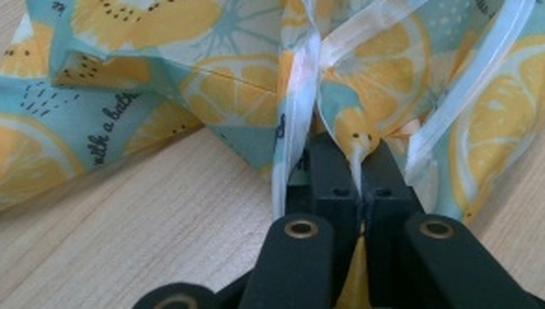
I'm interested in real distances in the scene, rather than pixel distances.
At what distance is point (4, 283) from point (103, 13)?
87 mm

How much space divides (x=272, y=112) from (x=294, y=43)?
19 millimetres

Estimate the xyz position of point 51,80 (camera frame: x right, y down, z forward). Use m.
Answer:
(-0.070, -0.023, 0.132)

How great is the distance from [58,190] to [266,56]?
8.4 cm

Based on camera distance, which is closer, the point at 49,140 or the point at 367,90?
the point at 367,90

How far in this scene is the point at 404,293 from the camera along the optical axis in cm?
7.5

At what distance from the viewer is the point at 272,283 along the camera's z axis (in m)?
0.059

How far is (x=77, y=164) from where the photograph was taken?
0.134 metres

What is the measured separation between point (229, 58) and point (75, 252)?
76 mm

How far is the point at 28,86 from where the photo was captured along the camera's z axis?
0.133 metres

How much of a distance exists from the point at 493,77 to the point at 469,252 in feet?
0.200

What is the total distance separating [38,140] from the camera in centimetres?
12.7

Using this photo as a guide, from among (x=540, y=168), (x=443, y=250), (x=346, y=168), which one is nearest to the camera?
(x=443, y=250)

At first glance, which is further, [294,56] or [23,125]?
[23,125]

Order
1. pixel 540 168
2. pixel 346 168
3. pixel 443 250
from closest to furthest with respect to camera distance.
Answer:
pixel 443 250 → pixel 346 168 → pixel 540 168

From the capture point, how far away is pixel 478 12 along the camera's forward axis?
0.117m

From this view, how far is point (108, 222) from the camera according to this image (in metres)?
0.132

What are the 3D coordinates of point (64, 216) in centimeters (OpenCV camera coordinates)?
(-6.6, 2.0, 13.4)

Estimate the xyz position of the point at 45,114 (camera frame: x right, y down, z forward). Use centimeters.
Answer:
(-6.9, -1.2, 12.9)

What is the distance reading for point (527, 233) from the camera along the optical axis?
117 mm

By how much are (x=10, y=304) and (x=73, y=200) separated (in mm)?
33

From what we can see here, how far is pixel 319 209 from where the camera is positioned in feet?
0.259

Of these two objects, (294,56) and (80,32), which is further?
(80,32)
